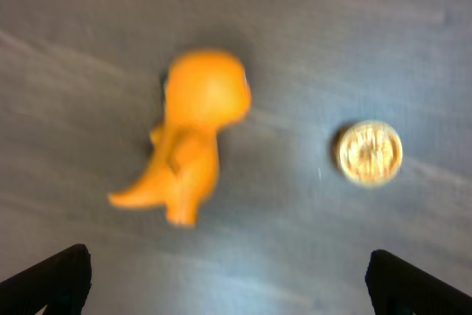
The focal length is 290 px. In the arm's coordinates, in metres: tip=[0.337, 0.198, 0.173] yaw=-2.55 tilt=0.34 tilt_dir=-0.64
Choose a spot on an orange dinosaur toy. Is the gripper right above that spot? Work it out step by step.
Orange dinosaur toy: at (190, 139)
Where the gripper would land: (251, 169)
Error right in the image ≈ -0.047 m
Error up in the image ≈ 0.030 m
Image right, in the arm's axes = (cos(yaw), sin(yaw)) = (cos(-2.55), sin(-2.55)) = (-0.830, -0.558)
Image up, in the arm's axes = (-sin(yaw), cos(yaw)) = (0.558, -0.830)
Move = error right * image right + error up * image up = -0.047 * (-0.830, -0.558) + 0.030 * (0.558, -0.830) = (0.056, 0.001) m
Target = tip + move = (0.337, 0.198) + (0.056, 0.001) = (0.393, 0.199) m
Length of the move = sqrt(0.056^2 + 0.001^2) = 0.056 m
Lined up (within 0.02 m)? 0.056 >= 0.02, so no
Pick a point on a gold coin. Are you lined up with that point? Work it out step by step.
Gold coin: at (370, 153)
Where the gripper would land: (251, 169)
Error right in the image ≈ 0.100 m
Error up in the image ≈ 0.021 m
Image right, in the arm's axes = (cos(yaw), sin(yaw)) = (cos(-2.55), sin(-2.55)) = (-0.830, -0.558)
Image up, in the arm's axes = (-sin(yaw), cos(yaw)) = (0.558, -0.830)
Move = error right * image right + error up * image up = 0.100 * (-0.830, -0.558) + 0.021 * (0.558, -0.830) = (-0.071, -0.073) m
Target = tip + move = (0.337, 0.198) + (-0.071, -0.073) = (0.266, 0.125) m
Length of the move = sqrt((-0.071)^2 + (-0.073)^2) = 0.102 m
Lined up (within 0.02 m)? 0.102 >= 0.02, so no
